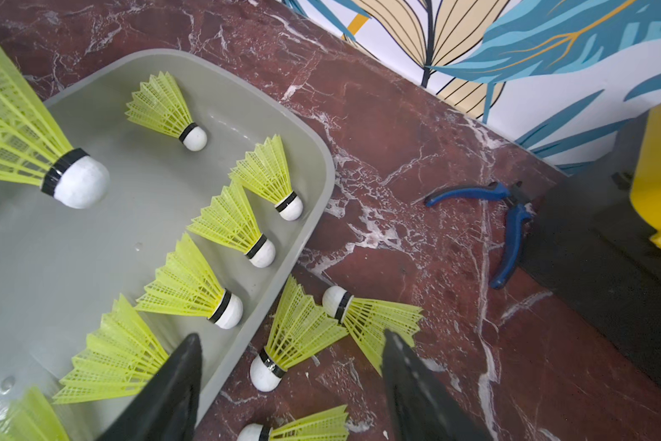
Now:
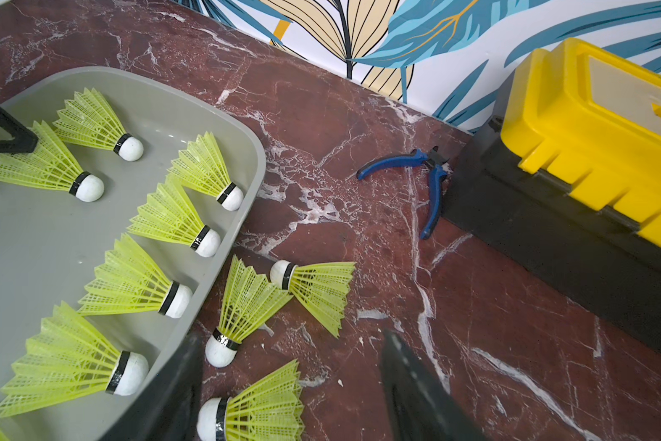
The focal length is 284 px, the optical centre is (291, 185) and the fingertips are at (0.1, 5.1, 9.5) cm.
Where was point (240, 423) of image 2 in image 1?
out of view
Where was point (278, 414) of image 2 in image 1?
out of view
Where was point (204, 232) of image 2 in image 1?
[261, 242]
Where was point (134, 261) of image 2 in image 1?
[192, 266]
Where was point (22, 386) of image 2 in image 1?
[78, 380]
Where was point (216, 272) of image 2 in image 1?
[275, 296]
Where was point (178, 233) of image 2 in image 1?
[236, 239]
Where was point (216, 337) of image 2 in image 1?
[263, 359]
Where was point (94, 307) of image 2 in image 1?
[149, 307]
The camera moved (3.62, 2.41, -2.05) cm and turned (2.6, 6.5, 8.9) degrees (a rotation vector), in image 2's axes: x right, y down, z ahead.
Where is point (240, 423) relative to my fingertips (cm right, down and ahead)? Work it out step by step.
Match in image 1: out of view, so can't triangulate
Depth ≈ 19.9 cm
Right of the camera ≈ -3.6 cm
Down from the camera ≈ 15.6 cm
Offset = (right, down, depth) - fingertips = (-3.6, 15.6, 19.9) - (0.1, 5.1, 9.5) = (-3.7, 10.5, 10.4) cm
Is that point where the fingertips would close? no
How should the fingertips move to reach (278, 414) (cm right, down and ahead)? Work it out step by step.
Match in image 1: out of view, so can't triangulate
Depth ≈ 19.2 cm
Right of the camera ≈ -0.8 cm
Down from the camera ≈ 14.5 cm
Offset = (right, down, depth) - fingertips = (-0.8, 14.5, 19.2) - (0.1, 5.1, 9.5) = (-0.9, 9.4, 9.7) cm
Is that point where the fingertips would close? no
